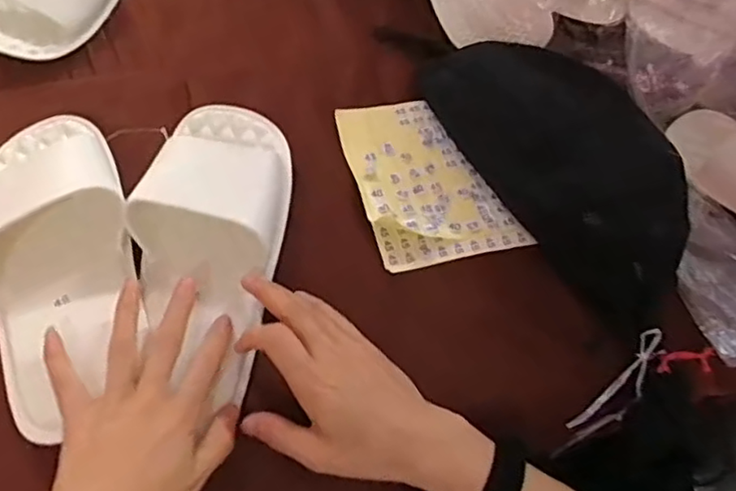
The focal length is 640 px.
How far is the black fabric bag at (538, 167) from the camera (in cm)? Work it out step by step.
Edges: (438, 56), (654, 326)
Real span ≈ 30.1 cm
Span in the image = sqrt((654 - 438)^2 + (326 - 56)^2) = 346 px
Depth = focal length * real span / span in the image = 640 * 30.1 / 346 = 55.7 cm
